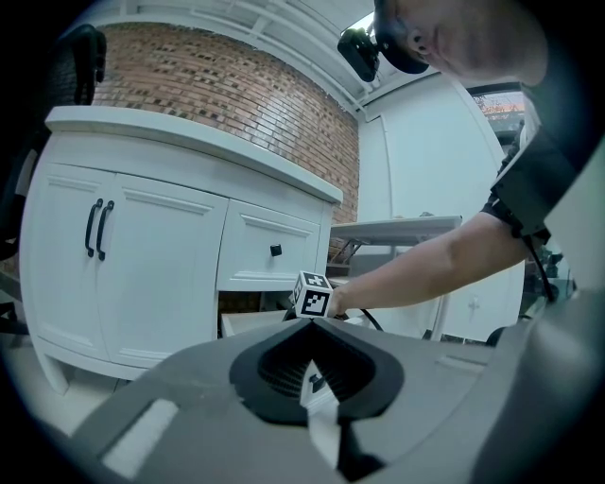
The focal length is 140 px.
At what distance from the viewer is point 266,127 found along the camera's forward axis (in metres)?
0.816

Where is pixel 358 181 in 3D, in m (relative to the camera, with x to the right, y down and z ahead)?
(0.585, -0.662, 1.423)

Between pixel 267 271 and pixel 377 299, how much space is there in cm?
27.5

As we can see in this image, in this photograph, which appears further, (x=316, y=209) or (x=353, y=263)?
(x=353, y=263)

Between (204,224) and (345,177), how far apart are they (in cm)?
132.9

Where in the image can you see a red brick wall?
[236,104]

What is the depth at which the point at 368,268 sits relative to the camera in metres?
1.185

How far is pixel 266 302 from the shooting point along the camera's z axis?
708 mm

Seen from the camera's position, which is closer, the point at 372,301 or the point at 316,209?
the point at 372,301

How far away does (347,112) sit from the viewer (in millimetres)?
1358

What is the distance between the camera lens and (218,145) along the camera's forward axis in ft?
0.842

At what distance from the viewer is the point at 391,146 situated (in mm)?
1159

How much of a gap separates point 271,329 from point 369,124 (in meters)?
2.164

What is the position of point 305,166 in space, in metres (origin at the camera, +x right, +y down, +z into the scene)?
(0.009, -0.585, 1.019)

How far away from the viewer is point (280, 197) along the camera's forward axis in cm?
39.5

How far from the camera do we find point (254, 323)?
365 mm

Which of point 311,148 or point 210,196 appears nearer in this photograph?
point 210,196

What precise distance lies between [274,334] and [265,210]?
0.329m
